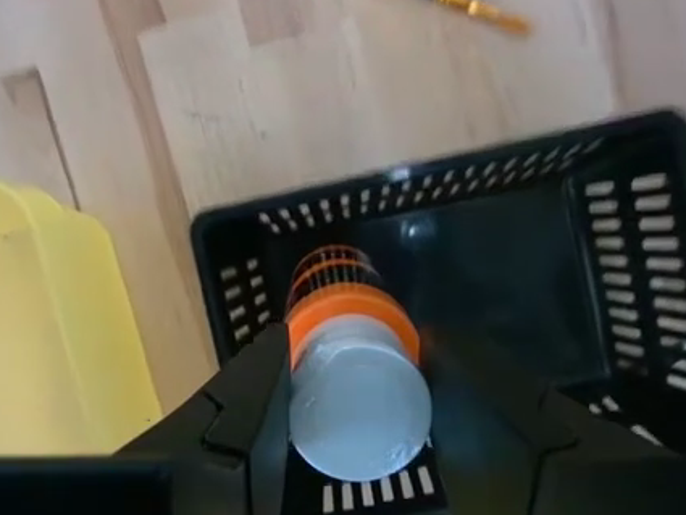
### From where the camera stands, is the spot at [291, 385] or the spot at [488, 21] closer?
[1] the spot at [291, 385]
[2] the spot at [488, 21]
[1]

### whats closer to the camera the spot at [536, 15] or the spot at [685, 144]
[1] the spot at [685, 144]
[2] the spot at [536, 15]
[1]

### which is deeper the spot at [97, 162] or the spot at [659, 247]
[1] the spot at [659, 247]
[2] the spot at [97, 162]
[2]

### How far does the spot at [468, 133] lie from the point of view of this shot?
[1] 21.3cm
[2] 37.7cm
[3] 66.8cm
[1]

